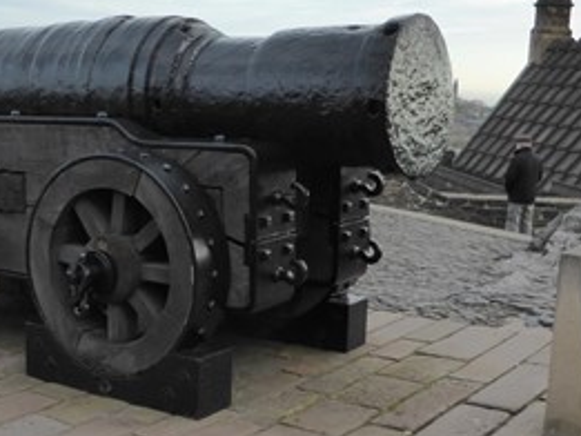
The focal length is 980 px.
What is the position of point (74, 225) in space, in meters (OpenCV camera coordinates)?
(-0.91, 0.03, 4.11)

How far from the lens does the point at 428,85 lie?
3.94 m

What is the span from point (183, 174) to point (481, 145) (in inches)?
785

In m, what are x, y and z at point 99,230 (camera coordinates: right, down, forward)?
(-0.79, 0.05, 3.99)

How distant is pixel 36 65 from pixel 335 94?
5.02 ft

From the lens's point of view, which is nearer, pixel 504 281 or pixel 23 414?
pixel 23 414

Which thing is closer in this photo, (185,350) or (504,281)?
(185,350)

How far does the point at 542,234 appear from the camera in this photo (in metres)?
9.00

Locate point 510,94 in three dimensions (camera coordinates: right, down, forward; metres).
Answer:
(5.34, -3.02, 24.26)

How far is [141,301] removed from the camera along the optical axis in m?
3.89

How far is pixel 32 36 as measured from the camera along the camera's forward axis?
4604 mm

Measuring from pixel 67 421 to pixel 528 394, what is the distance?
1.97 metres

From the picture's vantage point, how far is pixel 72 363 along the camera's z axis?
4138 millimetres

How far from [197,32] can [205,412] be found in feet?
5.36

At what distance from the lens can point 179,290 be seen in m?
3.70

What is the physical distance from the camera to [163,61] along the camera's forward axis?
4.11m

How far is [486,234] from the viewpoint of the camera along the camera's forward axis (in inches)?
397

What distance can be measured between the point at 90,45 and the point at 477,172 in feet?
59.7

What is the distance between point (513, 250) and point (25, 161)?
222 inches

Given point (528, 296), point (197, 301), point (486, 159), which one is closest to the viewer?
point (197, 301)

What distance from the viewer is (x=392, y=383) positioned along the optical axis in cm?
440

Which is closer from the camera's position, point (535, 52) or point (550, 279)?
point (550, 279)

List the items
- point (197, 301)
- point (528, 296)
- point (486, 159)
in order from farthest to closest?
point (486, 159), point (528, 296), point (197, 301)
